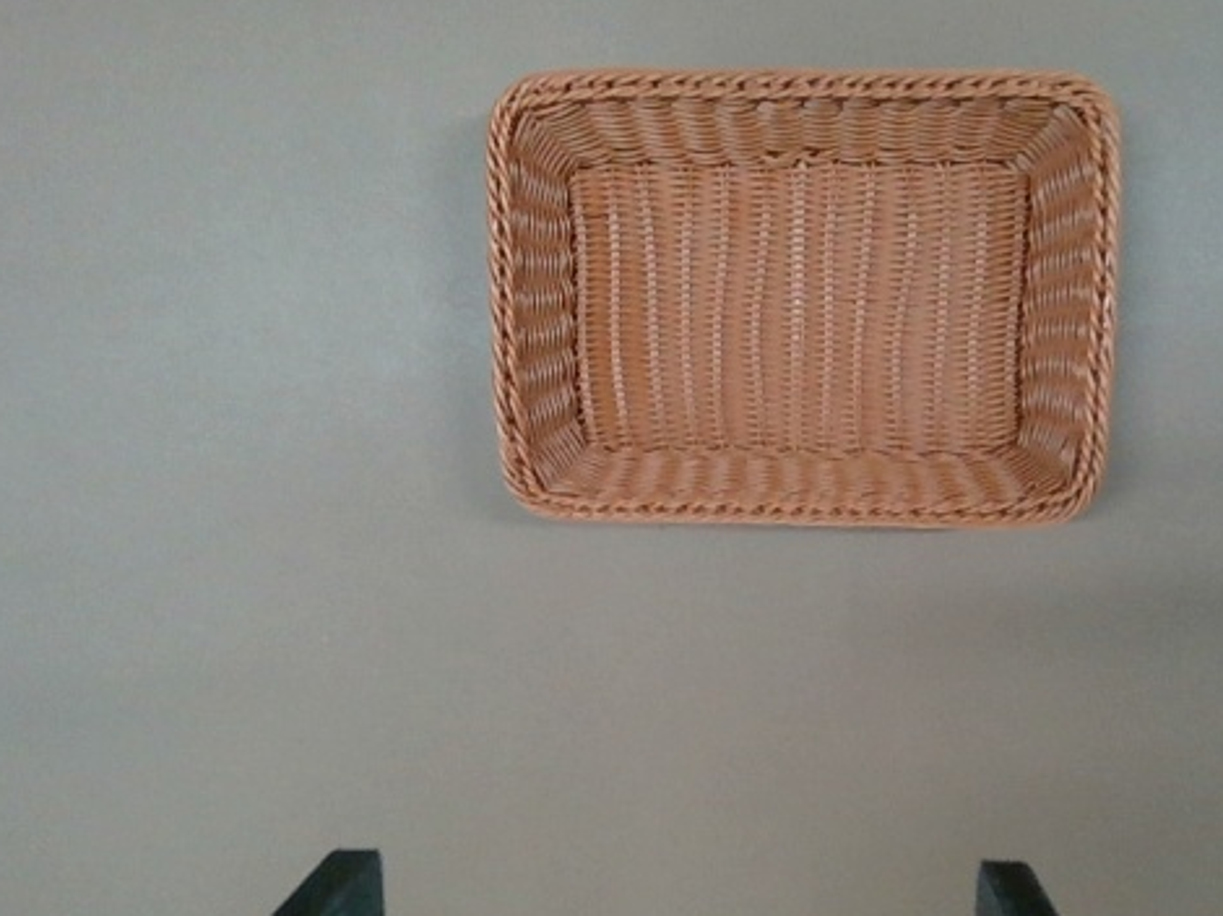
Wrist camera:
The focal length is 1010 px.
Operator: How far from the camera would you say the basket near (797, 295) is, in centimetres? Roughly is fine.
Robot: About 61 centimetres
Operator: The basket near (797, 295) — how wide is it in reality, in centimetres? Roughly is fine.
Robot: About 34 centimetres
